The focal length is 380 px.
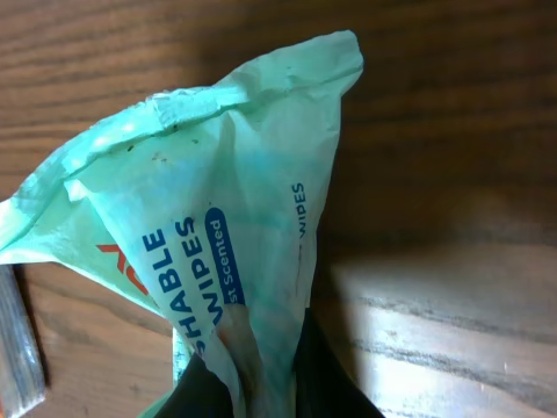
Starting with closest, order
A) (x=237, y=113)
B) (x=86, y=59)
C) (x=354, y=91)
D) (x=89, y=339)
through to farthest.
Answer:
(x=237, y=113) → (x=354, y=91) → (x=86, y=59) → (x=89, y=339)

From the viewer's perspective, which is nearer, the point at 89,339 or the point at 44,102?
the point at 44,102

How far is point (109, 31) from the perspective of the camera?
4.54 inches

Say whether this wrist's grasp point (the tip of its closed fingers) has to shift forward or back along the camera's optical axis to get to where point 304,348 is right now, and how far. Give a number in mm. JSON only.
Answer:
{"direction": "back", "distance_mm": 23}

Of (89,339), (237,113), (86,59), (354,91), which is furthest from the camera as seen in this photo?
(89,339)

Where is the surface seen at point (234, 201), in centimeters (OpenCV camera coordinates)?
(-0.9, -0.2, 7.5)

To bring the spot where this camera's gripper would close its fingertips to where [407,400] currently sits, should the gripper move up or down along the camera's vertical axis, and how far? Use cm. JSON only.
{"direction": "down", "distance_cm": 2.2}

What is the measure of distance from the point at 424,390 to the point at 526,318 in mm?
35

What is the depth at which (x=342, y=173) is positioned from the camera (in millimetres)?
103

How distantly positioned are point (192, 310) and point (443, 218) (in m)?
0.066

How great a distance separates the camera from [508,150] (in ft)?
0.294

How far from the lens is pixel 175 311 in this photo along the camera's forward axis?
0.070 m

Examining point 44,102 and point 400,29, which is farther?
point 44,102

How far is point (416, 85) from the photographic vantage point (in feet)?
0.303

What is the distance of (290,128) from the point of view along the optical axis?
79mm

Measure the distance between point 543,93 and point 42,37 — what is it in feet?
0.489

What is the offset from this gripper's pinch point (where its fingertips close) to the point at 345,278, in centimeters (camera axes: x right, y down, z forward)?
(2.6, -1.4, 1.6)

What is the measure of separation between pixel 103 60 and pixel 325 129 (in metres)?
0.083

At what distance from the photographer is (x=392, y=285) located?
4.18 inches

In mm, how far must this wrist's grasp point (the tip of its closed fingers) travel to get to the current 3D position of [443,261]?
54

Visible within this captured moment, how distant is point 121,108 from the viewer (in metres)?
0.121

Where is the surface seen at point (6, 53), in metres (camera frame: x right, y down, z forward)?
(-0.101, -0.058, 0.132)

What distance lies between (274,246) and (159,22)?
0.258 ft

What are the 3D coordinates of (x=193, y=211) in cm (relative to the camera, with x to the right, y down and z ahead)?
(-1.6, 0.1, 7.1)

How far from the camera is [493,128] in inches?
3.52

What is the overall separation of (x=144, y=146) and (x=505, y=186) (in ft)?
0.270

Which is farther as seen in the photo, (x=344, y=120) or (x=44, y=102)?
(x=44, y=102)
